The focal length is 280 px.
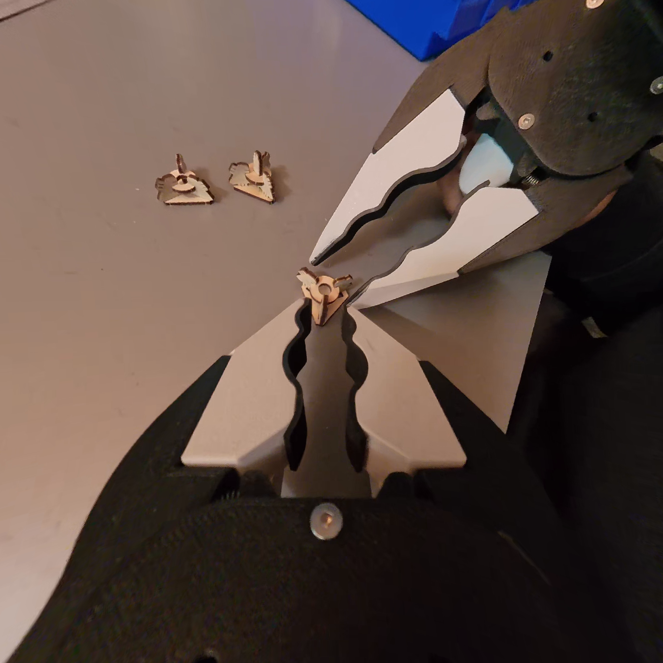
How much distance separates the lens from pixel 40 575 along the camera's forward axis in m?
0.11

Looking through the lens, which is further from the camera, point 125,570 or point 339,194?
point 339,194

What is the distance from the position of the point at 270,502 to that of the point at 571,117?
0.17m

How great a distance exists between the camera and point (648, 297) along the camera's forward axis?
0.642ft

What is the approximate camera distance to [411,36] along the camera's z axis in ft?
0.91

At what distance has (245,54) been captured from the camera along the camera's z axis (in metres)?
0.24

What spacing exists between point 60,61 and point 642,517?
44.3 cm

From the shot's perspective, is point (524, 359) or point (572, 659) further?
point (524, 359)

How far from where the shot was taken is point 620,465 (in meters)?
0.14

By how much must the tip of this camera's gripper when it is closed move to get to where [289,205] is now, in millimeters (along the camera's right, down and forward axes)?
(-29, -74, 43)

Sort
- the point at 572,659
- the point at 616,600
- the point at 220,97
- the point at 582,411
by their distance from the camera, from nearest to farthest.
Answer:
the point at 572,659 → the point at 616,600 → the point at 582,411 → the point at 220,97

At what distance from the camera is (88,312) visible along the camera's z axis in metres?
0.15

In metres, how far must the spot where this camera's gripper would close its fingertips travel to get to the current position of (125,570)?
0.12

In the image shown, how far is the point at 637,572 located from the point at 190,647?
0.604ft

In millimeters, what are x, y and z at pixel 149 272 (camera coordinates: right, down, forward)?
(-105, -34, 160)

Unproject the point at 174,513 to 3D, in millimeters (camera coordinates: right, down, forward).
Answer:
(-31, 36, 55)

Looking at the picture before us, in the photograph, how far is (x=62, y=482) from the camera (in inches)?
4.77

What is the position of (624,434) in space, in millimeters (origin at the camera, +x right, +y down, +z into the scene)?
(159, 56, 152)

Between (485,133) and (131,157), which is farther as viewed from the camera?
(131,157)

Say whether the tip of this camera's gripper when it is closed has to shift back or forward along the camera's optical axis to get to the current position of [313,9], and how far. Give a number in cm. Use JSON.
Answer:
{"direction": "forward", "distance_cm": 13.0}

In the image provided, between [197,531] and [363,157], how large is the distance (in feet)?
0.83

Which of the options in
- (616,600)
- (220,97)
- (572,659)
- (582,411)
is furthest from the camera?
(220,97)

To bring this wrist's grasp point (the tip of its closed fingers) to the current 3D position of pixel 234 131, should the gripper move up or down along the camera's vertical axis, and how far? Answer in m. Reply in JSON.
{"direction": "up", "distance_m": 0.136}

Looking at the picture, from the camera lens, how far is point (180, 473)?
0.201ft

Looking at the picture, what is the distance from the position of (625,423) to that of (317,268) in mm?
197

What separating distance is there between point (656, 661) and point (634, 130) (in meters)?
0.20

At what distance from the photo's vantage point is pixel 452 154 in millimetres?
128
